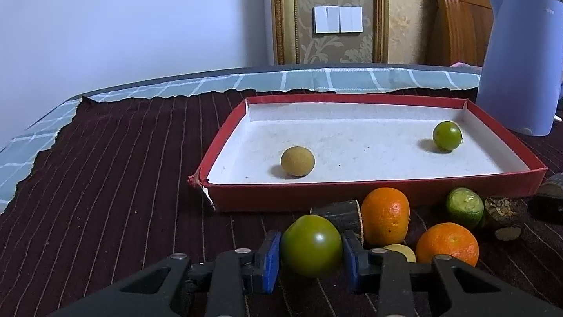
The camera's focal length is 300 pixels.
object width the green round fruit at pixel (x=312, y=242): 1.2 inches
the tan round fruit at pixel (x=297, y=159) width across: 1.2 inches
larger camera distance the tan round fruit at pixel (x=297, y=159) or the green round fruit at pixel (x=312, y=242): the tan round fruit
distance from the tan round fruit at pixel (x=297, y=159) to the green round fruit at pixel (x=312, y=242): 5.6 inches
